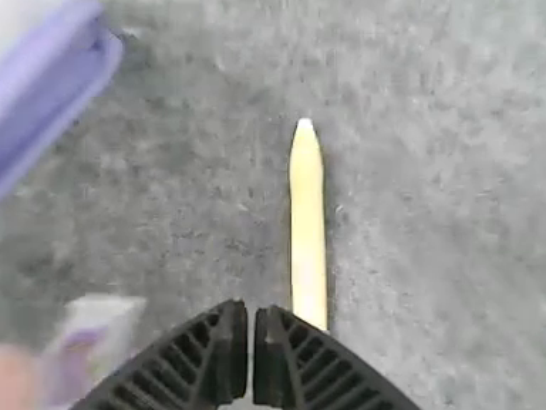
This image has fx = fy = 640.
<question>depth of the surface at x=117, y=326
[centimetres] Round it.</question>
<answer>22</answer>
<question>Work out how far the surface at x=418, y=201 is from the camera's viewpoint. [centimetres] Round it.</question>
<answer>21</answer>
<question>From the camera, how far is the surface at x=471, y=40 (centimetres)? Round it.</question>
<answer>21</answer>
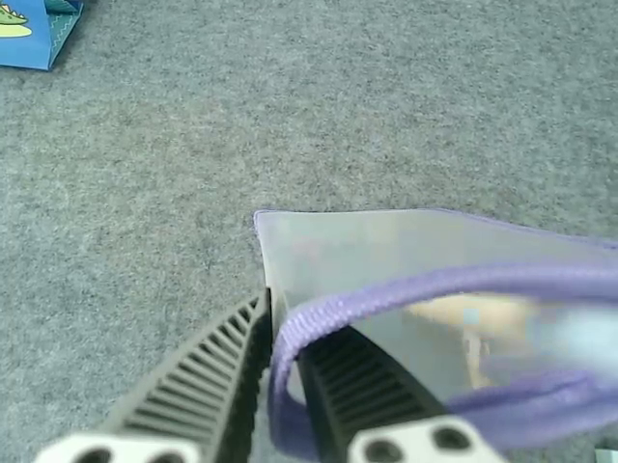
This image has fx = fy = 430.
<question>depth of the surface at x=382, y=306
[centimetres] Round it.</question>
<answer>11</answer>
<question>Work out how far the surface at x=446, y=169 is from the camera's viewpoint. [centimetres] Round it.</question>
<answer>32</answer>
<question>From the camera, how far is the surface at x=365, y=389 (centimetres)? Round it.</question>
<answer>9</answer>
